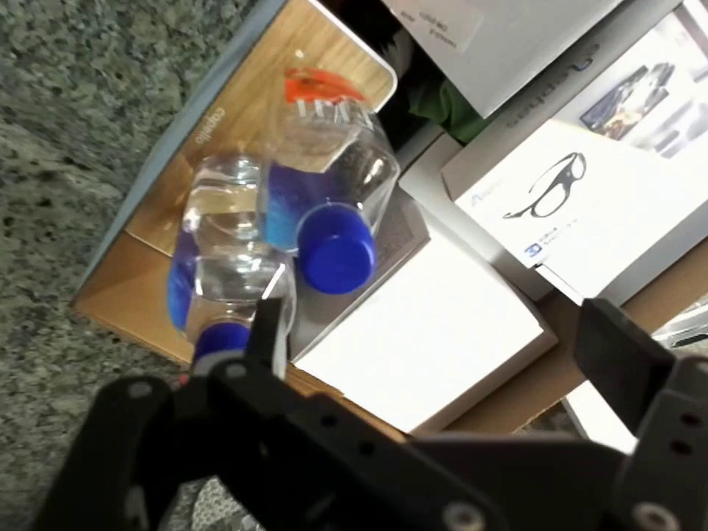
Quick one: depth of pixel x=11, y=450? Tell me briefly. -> Close to 56.1 centimetres.
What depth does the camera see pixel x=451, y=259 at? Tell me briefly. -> 37.2 centimetres, roughly.
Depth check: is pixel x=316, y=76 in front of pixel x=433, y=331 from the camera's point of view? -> Yes
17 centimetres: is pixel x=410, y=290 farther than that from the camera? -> Yes
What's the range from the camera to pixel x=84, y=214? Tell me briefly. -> It's about 42.8 centimetres away.
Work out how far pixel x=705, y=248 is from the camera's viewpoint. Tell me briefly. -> Somewhere near 38.7 centimetres.
